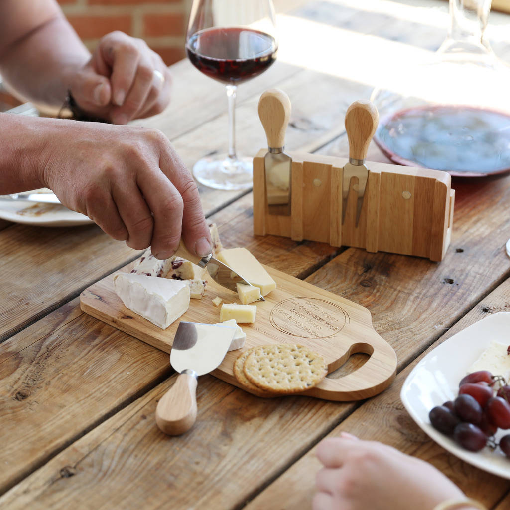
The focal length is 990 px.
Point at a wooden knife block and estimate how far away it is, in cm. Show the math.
Location: (383, 209)
Opposite edges: (254, 195), (451, 217)
Apparent span = √((451 − 254)² + (217 − 195)²) = 198 px
True span ≈ 17.7 cm
Depth = focal length × true span / apparent span = 990 × 17.7 / 198 = 88.5 cm
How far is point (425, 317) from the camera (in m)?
0.817
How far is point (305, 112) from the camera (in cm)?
113.3
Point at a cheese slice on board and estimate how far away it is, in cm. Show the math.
Location: (153, 297)
Opposite edges: (113, 284), (188, 307)
Apparent span = √((188 − 113)² + (307 − 284)²) = 78 px
True span ≈ 6.3 cm
Depth = focal length × true span / apparent span = 990 × 6.3 / 78 = 80.0 cm
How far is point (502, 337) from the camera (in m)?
0.764
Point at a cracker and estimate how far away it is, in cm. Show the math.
Location: (284, 368)
Opposite edges: (242, 366), (326, 369)
Apparent span = √((326 − 242)² + (369 − 366)²) = 84 px
True span ≈ 6.3 cm
Depth = focal length × true span / apparent span = 990 × 6.3 / 84 = 74.2 cm
